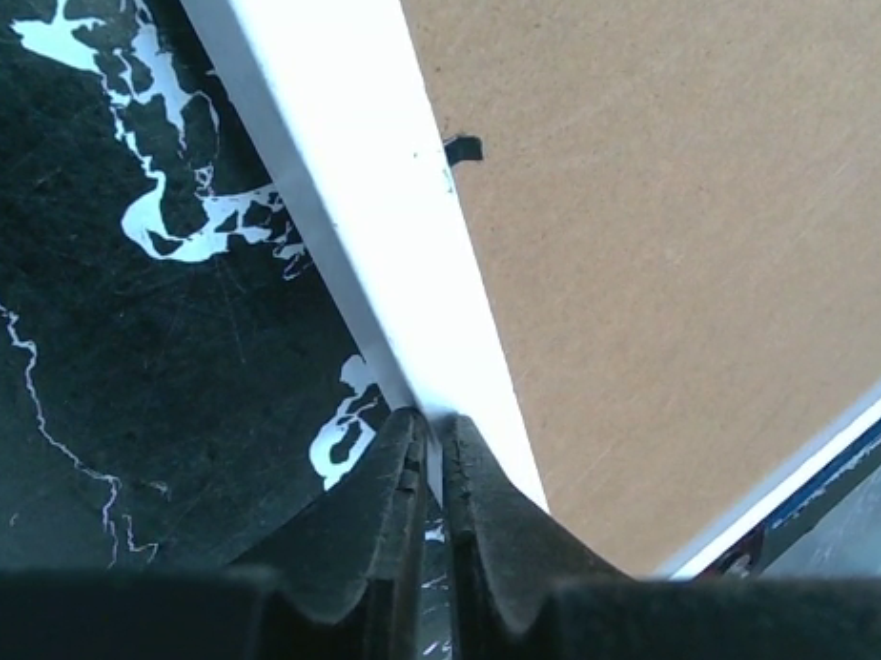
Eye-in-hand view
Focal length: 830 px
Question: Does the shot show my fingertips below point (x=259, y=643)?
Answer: No.

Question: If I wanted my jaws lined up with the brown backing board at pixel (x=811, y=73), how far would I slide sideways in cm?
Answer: Approximately 7 cm right.

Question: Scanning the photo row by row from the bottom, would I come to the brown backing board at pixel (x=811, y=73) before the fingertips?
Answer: No.

